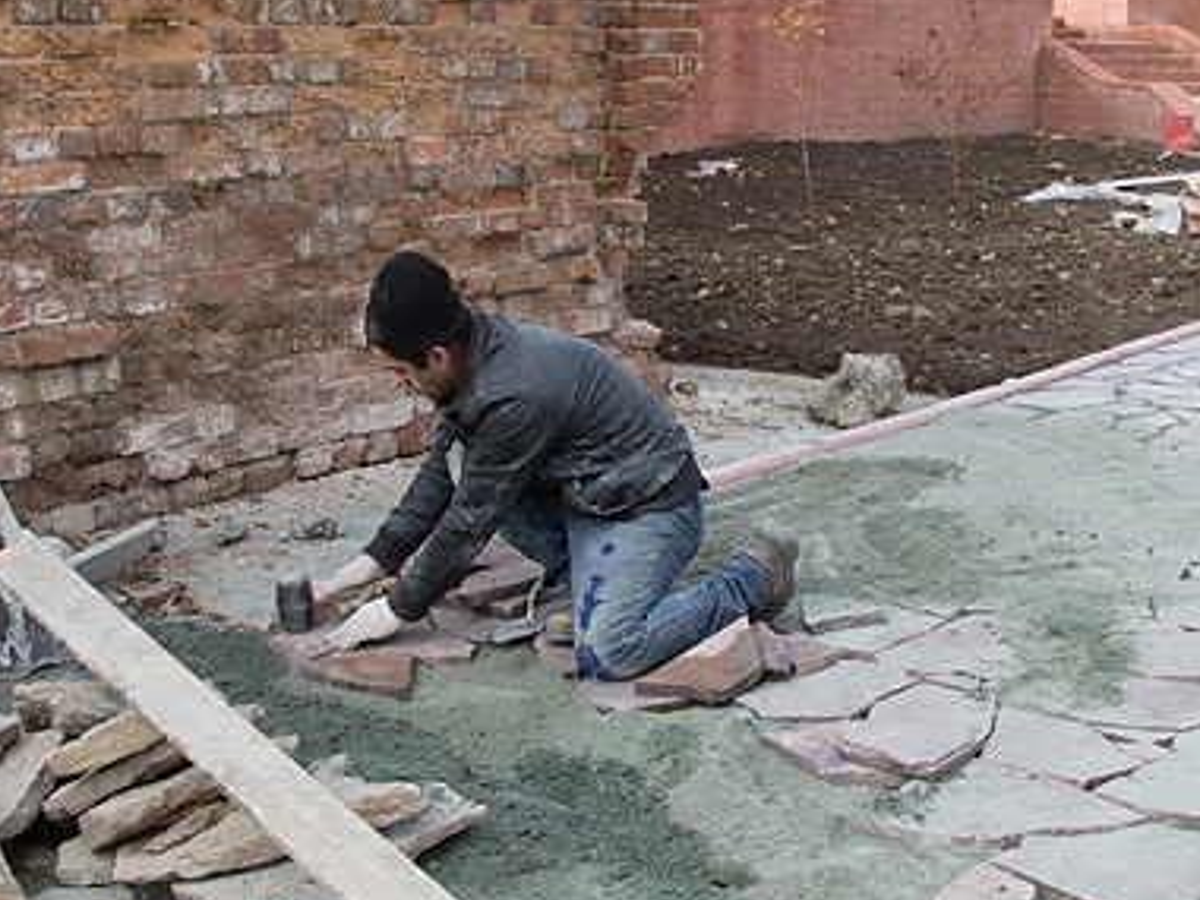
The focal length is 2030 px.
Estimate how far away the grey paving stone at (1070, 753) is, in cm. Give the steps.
Opposite edges: (995, 724), (1148, 760)
Real span ≈ 35.7 cm
Span in pixels = √((1148 - 995)² + (760 - 724)²) = 157 px
Depth = focal length × real span / span in pixels = 2030 × 35.7 / 157 = 461.6 cm
